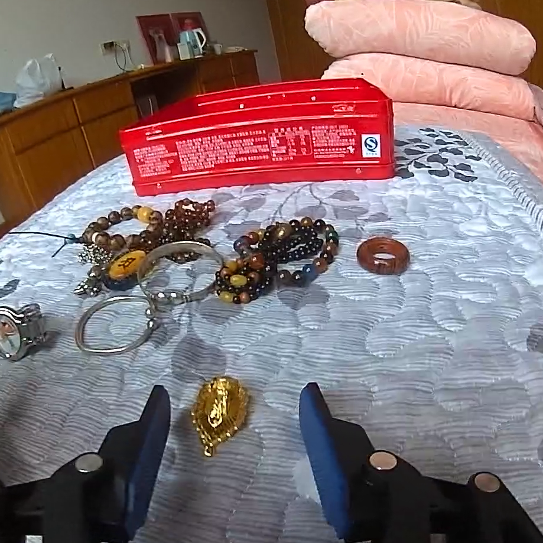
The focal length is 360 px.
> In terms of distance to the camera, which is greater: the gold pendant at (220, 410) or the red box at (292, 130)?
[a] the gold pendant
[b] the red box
b
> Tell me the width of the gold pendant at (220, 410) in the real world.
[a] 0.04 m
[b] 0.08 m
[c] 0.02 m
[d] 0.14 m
c
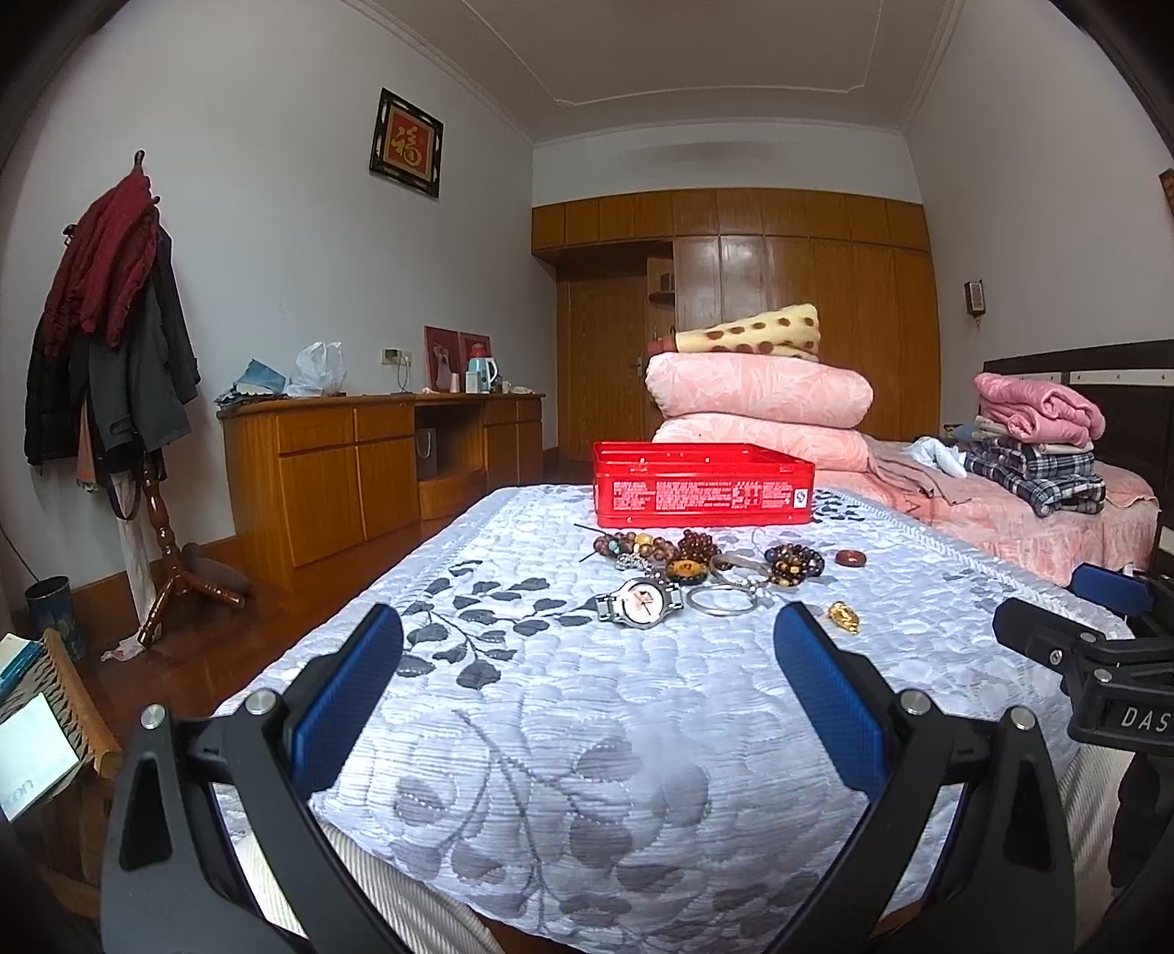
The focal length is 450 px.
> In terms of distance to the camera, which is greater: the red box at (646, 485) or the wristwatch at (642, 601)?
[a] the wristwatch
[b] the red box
b
